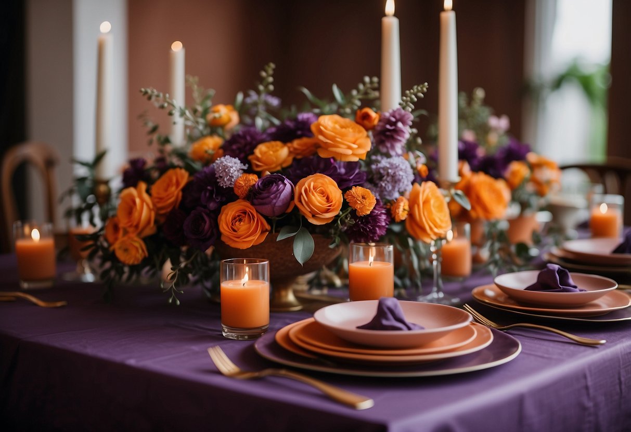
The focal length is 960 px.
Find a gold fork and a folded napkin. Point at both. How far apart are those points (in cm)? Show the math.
Gold fork: at (286, 373), depth ≈ 103.7 cm
Folded napkin: at (389, 317), depth ≈ 112.1 cm
Gap in the image plane ≈ 12.8 cm
Depth gap = 112.1 - 103.7 = 8.4 cm
Straight-line distance = sqrt(gap in the image plane^2 + depth gap^2) = sqrt(12.8^2 + 8.4^2) = 15.3 cm
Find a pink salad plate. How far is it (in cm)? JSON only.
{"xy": [385, 359], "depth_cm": 105.8}
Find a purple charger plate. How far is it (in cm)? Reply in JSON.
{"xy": [434, 368], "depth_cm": 106.6}
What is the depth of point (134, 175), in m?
1.544
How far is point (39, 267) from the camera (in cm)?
159.8
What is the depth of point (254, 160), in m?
1.386
